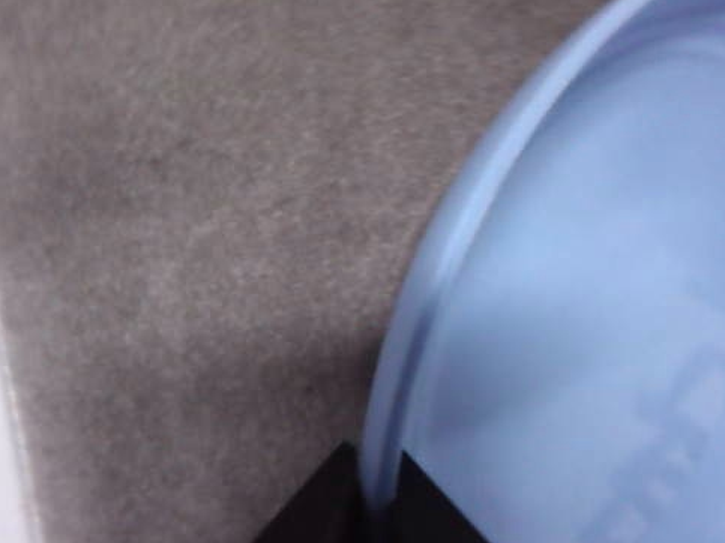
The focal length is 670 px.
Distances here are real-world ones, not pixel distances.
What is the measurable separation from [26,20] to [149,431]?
0.094 metres

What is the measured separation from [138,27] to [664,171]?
0.128m

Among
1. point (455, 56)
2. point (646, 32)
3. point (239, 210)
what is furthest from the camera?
point (455, 56)

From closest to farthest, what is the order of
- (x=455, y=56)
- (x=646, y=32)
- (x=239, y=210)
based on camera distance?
(x=646, y=32) → (x=239, y=210) → (x=455, y=56)

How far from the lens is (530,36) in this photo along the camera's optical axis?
0.645ft

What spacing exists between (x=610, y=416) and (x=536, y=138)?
7.8 centimetres

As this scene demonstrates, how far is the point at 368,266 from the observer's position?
175mm

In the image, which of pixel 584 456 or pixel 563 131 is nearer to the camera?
pixel 563 131

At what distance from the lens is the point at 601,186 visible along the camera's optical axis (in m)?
0.157

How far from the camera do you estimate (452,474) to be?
14.8 cm

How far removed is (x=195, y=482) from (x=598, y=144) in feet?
0.395

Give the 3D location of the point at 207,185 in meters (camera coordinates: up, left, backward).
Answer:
(0.020, 0.037, -0.162)

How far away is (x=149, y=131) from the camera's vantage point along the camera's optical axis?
0.158 m

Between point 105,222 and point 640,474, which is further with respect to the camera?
point 640,474

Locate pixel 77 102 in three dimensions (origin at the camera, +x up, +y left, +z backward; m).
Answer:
(0.037, 0.063, -0.153)

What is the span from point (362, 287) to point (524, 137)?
0.239 feet

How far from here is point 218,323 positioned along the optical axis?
0.161 metres

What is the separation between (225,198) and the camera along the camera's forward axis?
0.537ft

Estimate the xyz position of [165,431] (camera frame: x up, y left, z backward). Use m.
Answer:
(-0.037, 0.045, -0.155)

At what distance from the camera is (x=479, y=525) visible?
0.153 meters

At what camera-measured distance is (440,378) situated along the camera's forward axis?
0.462 feet

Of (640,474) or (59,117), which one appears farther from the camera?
(640,474)

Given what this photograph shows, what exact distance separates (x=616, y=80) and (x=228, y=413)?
0.116 metres
